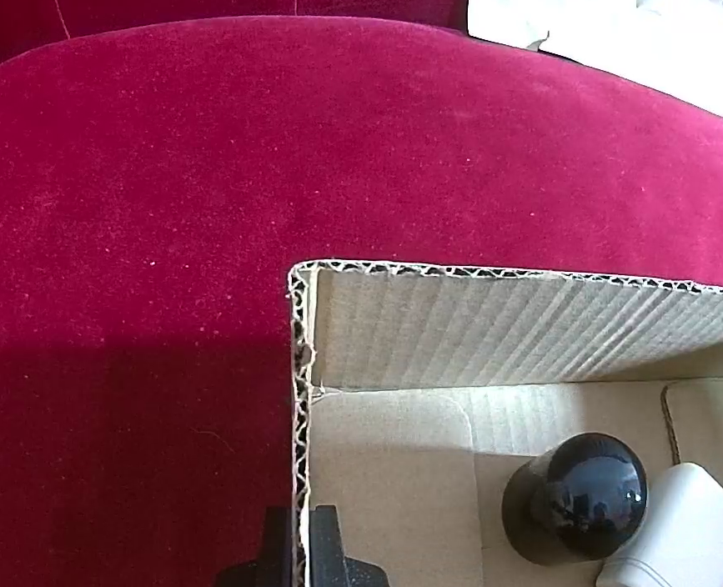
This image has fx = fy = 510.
The camera is separated from the raw corrugated cardboard box @ (x=554, y=322) by 141 mm.
The camera is separated from the glossy black ball @ (x=595, y=494) by 125 mm.
The camera is separated from point (x=584, y=423) by 174 mm.
The camera is separated from point (x=505, y=396) by 175 mm.
The camera is separated from point (x=589, y=79) by 325 mm.
